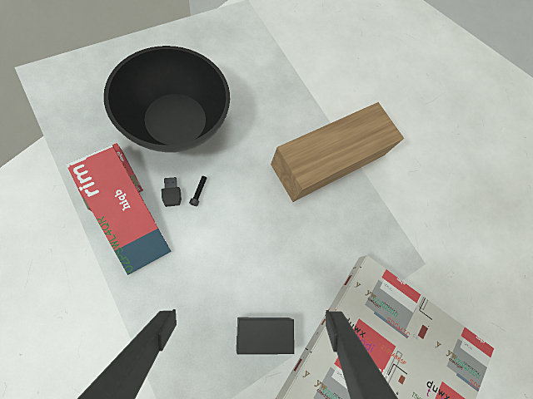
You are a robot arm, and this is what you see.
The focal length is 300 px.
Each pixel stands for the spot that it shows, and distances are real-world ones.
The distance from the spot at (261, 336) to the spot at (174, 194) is 156mm.
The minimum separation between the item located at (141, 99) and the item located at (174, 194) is 26mm.
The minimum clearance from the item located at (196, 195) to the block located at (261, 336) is 115mm.
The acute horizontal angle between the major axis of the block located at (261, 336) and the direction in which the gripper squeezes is 1°.
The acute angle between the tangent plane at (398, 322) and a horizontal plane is 0°.
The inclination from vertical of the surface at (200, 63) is 15°.
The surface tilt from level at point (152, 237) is 13°.
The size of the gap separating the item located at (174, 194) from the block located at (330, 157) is 101mm.
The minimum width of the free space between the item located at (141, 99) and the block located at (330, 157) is 57mm.
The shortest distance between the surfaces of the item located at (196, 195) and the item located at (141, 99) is 30mm.
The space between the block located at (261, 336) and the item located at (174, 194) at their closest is 124mm.
